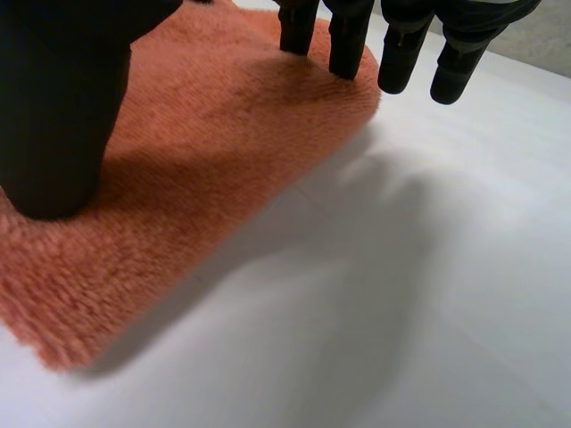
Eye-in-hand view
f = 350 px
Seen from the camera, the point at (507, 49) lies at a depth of 54.8 cm.
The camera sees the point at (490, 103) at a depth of 33.4 cm.
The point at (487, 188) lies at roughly 20.5 cm from the camera.
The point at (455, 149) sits 24.0 cm from the camera.
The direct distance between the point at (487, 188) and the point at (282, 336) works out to 15.4 cm.
